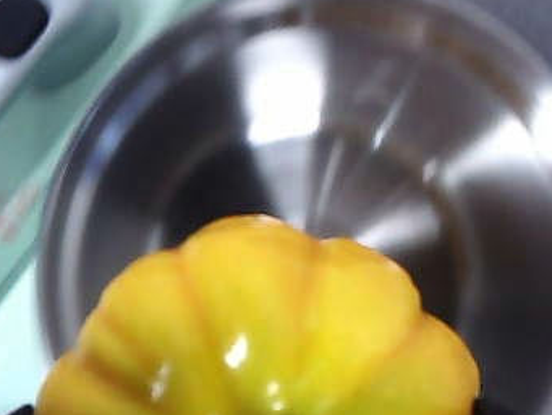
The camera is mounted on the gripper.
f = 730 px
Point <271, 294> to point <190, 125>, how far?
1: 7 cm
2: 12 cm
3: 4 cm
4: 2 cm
2
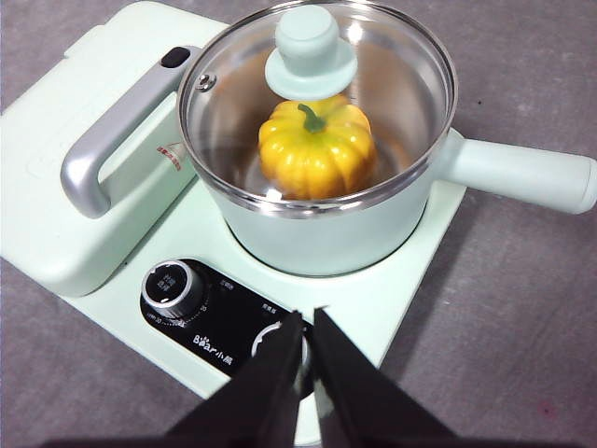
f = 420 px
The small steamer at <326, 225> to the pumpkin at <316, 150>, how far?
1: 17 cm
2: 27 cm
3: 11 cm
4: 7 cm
4
